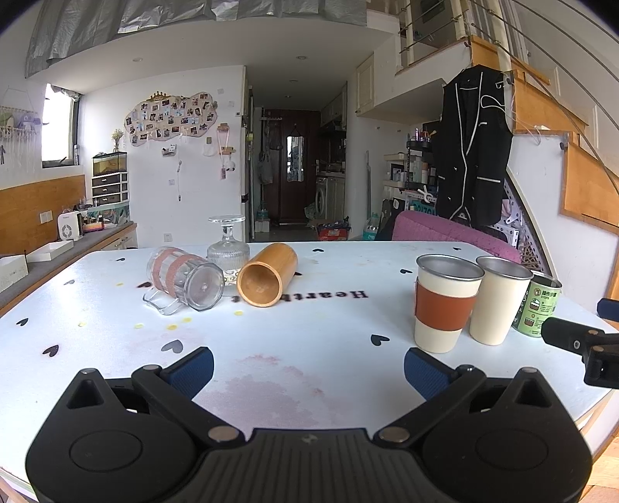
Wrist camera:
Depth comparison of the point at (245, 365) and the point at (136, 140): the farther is the point at (136, 140).
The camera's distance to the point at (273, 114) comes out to 3.868 m.
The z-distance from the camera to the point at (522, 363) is 0.280 m.
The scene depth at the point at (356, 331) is 0.364 m.
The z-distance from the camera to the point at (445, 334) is 0.300 m.
